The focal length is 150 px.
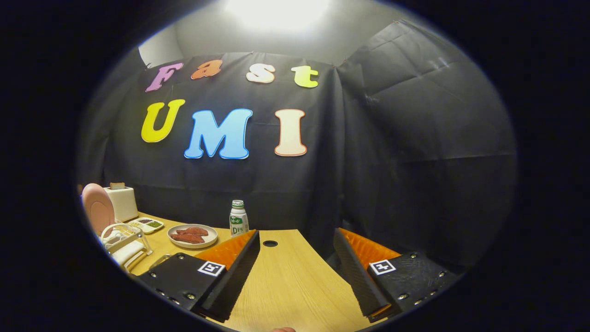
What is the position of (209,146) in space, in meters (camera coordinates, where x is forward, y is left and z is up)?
(0.645, 0.444, 0.142)

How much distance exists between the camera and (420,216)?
14.63 inches

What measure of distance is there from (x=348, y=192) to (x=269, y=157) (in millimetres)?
464

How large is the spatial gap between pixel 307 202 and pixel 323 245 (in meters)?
0.323

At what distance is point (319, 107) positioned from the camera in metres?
0.818

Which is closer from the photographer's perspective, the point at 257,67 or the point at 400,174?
the point at 400,174

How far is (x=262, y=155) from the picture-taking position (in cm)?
72.0

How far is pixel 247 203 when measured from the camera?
0.680m

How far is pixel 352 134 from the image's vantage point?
767 mm

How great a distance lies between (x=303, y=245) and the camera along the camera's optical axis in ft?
1.621

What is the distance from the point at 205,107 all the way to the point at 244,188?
0.558 m

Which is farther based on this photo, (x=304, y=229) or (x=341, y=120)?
(x=341, y=120)

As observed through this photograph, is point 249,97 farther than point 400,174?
Yes

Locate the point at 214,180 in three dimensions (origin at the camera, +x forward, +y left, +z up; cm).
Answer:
(64.1, 40.7, -4.7)

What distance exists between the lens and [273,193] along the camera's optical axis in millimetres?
719

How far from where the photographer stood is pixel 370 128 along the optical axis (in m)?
0.646

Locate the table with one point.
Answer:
[295,286]

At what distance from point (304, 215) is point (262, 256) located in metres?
0.387
